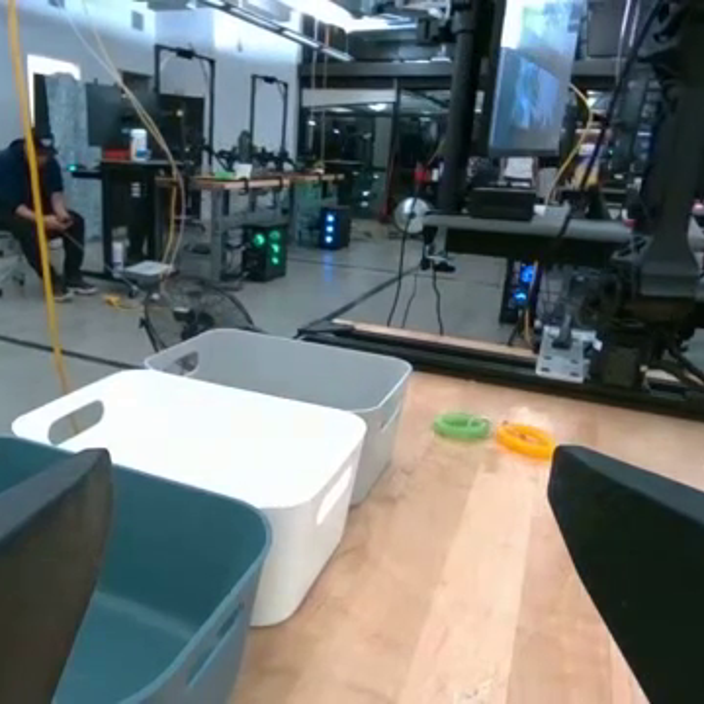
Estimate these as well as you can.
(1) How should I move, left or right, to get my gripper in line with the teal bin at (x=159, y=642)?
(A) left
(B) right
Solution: A
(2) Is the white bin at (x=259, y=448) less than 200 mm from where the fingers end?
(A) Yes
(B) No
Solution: B
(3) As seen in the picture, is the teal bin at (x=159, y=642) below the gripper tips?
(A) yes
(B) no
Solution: A
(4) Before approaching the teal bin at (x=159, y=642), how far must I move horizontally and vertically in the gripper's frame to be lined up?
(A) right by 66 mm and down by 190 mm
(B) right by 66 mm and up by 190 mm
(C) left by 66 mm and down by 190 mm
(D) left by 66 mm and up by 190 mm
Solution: C
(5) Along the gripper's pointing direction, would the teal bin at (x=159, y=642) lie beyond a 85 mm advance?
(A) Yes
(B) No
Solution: A
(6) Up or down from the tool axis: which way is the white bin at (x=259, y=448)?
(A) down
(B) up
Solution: A
